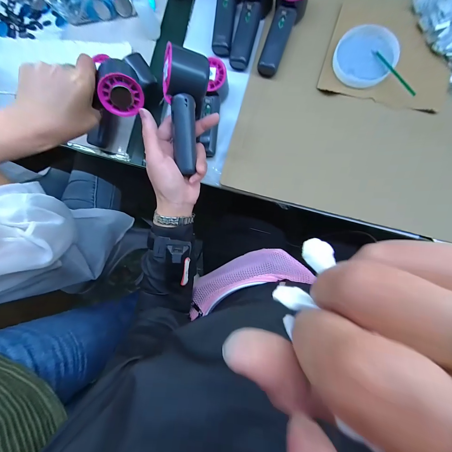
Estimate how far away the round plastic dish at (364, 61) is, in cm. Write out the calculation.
Endpoints: (332, 56), (399, 56)
True size ≈ 11.7 cm
Size in the image = 399 − 332 = 67 px
Focal length ≈ 220 px
Distance from the camera = focal length × true size / size in the image = 220 × 11.7 / 67 = 38.4 cm
